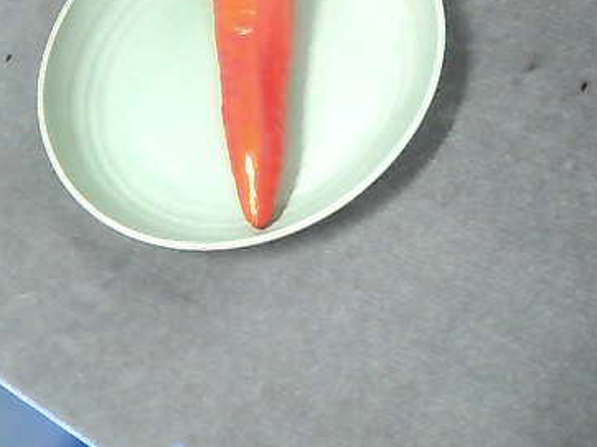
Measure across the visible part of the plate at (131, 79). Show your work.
Physical size ≈ 19.9 cm
Edge pixels: (38, 93), (432, 93)
Size in pixels = 432 - 38 = 394 px
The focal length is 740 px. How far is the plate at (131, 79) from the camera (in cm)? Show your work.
Distance from the camera = focal length · physical size / size in pixels = 740 · 19.9 / 394 = 37.4 cm
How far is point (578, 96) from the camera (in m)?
0.332
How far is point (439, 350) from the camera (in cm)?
31.8
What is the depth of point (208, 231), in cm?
35.4
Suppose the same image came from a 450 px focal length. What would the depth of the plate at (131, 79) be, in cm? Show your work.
Distance from the camera = focal length · physical size / size in pixels = 450 · 19.9 / 394 = 22.7 cm
